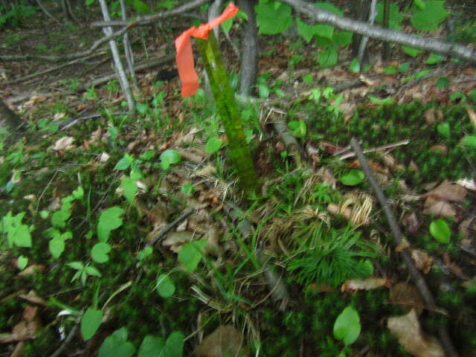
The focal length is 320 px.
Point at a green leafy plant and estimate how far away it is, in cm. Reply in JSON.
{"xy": [334, 259], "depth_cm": 45.1}
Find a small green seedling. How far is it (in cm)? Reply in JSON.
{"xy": [347, 326], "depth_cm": 38.5}
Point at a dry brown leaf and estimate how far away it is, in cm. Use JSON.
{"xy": [364, 284], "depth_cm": 42.8}
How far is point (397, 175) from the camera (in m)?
0.530
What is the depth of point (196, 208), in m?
0.576
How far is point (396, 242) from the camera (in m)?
0.451
